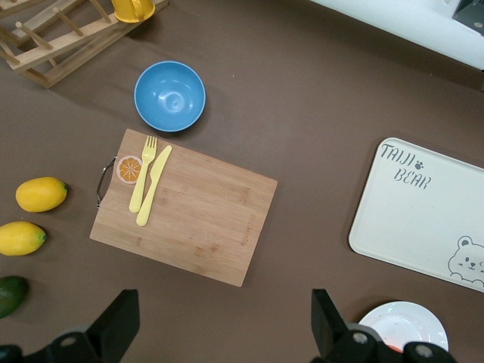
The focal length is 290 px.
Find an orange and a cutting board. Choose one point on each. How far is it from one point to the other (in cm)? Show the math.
Orange: at (128, 168), depth ≈ 59.1 cm
Cutting board: at (202, 230), depth ≈ 60.6 cm
Offset in the image plane ≈ 19.4 cm
Depth offset = 60.6 - 59.1 = 1.5 cm
Straight-line distance = √(offset in the image plane² + depth offset²) = √(19.4² + 1.5²) = 19.5 cm
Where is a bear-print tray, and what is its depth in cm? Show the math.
Location: (419, 221)
Edge pixels: (414, 270), (449, 157)
Size in pixels = √((449 - 414)² + (270 - 157)²) = 118 px
Real size ≈ 26.4 cm
Distance = focal length × real size / size in pixels = 290 × 26.4 / 118 = 64.9 cm
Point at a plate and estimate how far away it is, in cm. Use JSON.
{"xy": [401, 321], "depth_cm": 65.3}
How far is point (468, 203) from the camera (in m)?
0.655
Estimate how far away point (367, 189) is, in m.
0.638
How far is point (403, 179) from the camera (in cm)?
64.3
